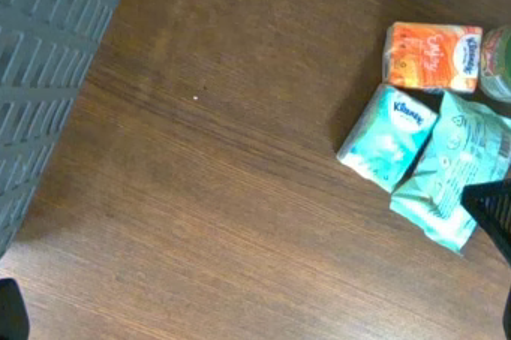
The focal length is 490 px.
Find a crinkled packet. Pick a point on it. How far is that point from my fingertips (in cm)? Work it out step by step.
Where the fingertips would meet: pixel (265, 303), depth ≈ 9.5 cm
Crinkled packet: pixel (472, 147), depth ≈ 38.1 cm
Ahead = object depth - fingertip depth = 38.1 - 9.5 = 28.6 cm
Right of the fingertips ≈ 16.0 cm
Down from the fingertips ≈ -2.1 cm
Distance = √(ahead² + right² + down²) = √(28.6² + 16.0² + (-2.1)²) = 32.8 cm
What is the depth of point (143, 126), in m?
0.416
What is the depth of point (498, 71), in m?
0.373
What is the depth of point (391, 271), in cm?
42.7
